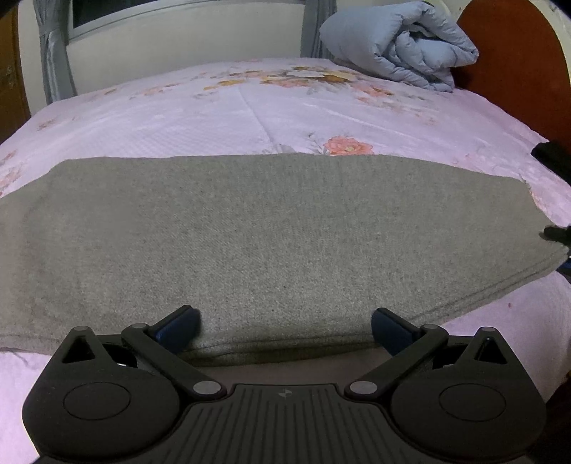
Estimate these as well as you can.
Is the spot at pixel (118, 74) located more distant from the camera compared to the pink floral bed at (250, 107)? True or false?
True

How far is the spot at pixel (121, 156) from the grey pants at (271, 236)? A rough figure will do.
0.25m

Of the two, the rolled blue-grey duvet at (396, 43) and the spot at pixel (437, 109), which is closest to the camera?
The spot at pixel (437, 109)

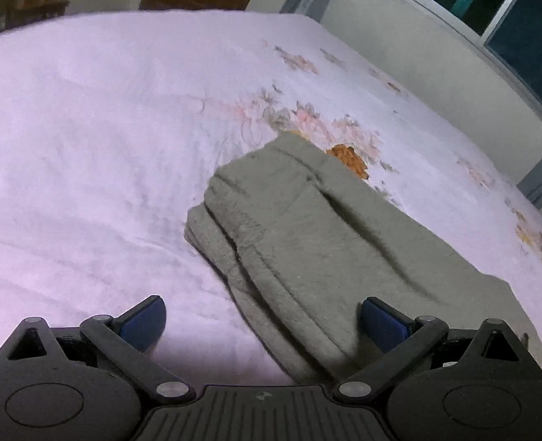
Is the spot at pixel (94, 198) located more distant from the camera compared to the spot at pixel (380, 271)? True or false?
False

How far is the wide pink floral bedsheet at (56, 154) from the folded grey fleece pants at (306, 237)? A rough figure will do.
0.16m

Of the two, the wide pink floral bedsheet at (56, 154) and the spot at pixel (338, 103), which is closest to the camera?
The wide pink floral bedsheet at (56, 154)

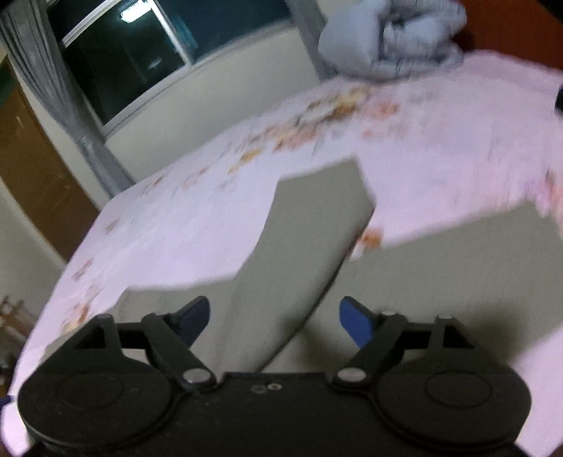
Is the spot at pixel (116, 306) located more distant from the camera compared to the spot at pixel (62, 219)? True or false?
False

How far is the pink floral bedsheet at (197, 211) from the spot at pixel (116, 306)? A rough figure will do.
0.26m

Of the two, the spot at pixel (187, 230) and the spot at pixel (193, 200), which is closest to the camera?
The spot at pixel (187, 230)

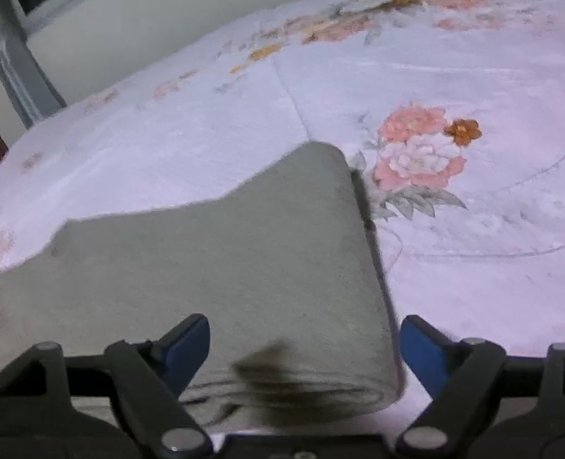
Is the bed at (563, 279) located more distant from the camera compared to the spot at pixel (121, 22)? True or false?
False

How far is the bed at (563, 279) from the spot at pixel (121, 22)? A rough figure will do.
1.86m

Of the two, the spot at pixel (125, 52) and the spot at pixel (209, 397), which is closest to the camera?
The spot at pixel (209, 397)

